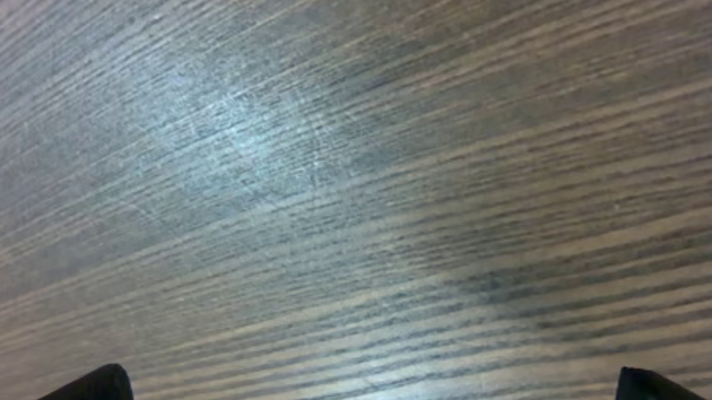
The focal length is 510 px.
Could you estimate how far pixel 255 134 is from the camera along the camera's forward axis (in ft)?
0.482

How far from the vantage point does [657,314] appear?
0.375 ft

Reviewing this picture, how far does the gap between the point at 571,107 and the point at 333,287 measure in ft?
0.266

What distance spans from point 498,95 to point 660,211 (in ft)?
0.145

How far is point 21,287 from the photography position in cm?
21.4

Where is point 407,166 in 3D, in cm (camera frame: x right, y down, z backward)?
(1.3, -0.9, -13.0)

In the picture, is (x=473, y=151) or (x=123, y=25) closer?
(x=473, y=151)

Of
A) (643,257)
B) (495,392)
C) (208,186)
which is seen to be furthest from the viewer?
(208,186)

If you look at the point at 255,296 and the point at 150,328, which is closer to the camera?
the point at 255,296

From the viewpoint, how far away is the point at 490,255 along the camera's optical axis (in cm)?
12.8

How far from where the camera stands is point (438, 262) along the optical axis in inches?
5.27

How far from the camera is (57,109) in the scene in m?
0.178

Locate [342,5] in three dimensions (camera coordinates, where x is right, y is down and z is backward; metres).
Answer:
(-0.003, -0.048, -0.127)

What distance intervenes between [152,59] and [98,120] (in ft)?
0.107

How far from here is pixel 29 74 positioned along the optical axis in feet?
0.586

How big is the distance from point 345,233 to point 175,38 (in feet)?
0.245

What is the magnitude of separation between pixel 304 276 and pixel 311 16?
73mm

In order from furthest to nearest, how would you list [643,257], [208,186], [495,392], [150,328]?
1. [150,328]
2. [208,186]
3. [495,392]
4. [643,257]

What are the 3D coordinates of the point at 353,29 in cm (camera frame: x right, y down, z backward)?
(0.0, -4.2, -12.7)

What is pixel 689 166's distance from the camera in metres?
0.104

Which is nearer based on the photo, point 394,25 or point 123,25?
point 394,25

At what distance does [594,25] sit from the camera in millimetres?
105

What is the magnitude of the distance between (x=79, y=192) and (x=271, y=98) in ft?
0.292
